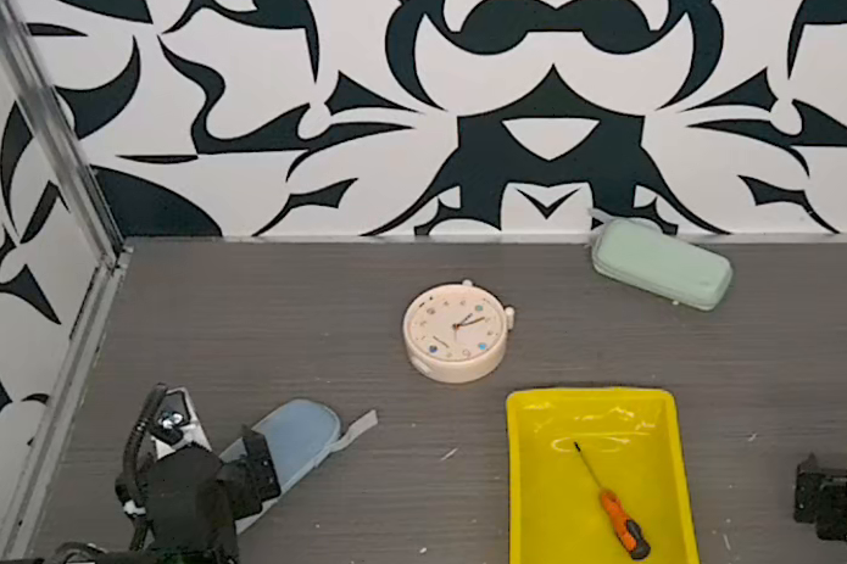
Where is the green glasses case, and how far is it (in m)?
(692, 277), 1.168 m
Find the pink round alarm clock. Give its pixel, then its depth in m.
(456, 333), 1.107 m
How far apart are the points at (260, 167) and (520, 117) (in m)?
0.344
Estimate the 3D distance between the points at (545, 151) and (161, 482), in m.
0.653
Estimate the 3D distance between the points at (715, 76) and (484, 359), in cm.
43.6
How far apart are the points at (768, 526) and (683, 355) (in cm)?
25.4
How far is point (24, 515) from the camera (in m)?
1.038
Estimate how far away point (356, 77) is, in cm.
110.1
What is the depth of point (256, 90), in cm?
110.7
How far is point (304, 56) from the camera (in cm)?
107.5
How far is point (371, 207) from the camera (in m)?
1.251
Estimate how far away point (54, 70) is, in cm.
107.6
